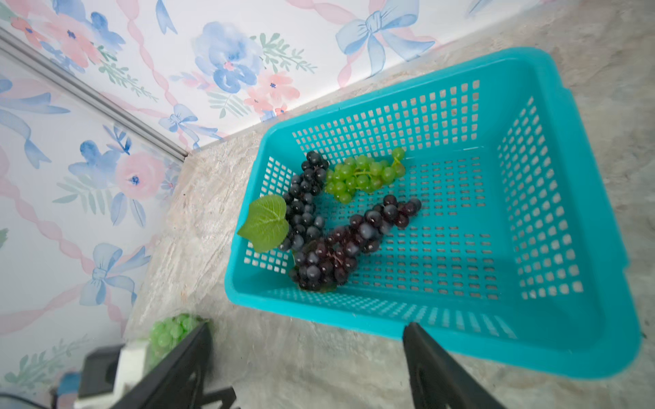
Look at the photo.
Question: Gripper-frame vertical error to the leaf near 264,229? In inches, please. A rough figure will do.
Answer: Down: 3 inches

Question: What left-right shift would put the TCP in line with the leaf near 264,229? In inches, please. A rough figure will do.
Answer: Left: 3 inches

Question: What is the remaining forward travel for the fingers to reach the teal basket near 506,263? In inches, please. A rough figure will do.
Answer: 5 inches

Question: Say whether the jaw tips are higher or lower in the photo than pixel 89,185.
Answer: Lower

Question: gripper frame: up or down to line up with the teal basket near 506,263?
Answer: Down

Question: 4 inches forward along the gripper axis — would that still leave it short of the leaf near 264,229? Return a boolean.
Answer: True

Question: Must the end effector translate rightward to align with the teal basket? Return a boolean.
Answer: True

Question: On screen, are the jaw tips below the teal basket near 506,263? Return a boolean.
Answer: True

